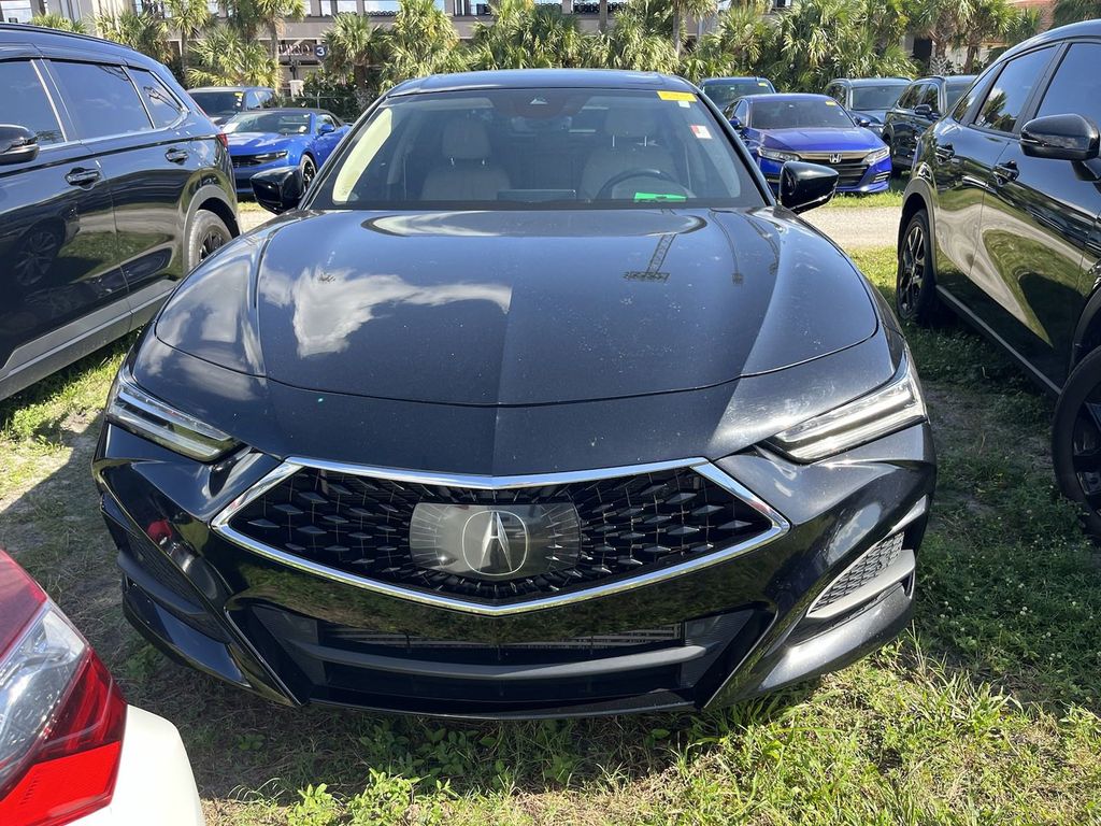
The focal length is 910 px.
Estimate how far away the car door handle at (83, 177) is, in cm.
428.1
